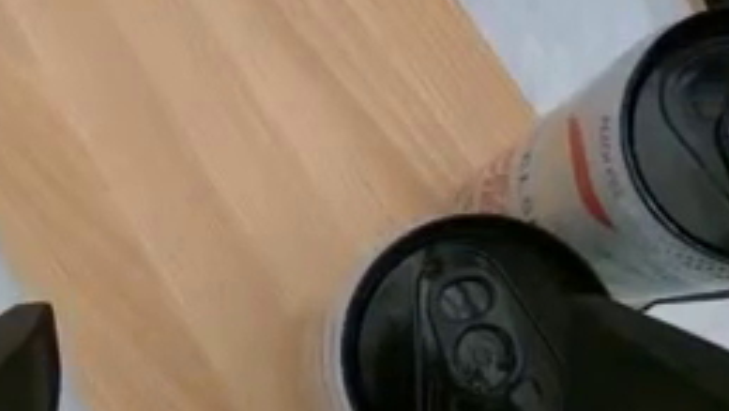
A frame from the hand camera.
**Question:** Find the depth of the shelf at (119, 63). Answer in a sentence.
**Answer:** The depth is 33.5 cm.

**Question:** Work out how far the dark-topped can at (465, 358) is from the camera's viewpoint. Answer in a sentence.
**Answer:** The camera is 17.7 cm from the dark-topped can at (465, 358).

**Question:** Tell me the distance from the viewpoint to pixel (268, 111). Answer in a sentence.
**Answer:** Pixel (268, 111) sits about 34.0 cm away.

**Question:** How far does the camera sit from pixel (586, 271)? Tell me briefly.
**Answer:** Roughly 18.3 cm from the viewpoint.

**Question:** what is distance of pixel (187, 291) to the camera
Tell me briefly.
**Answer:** Estimated at 32.3 cm.

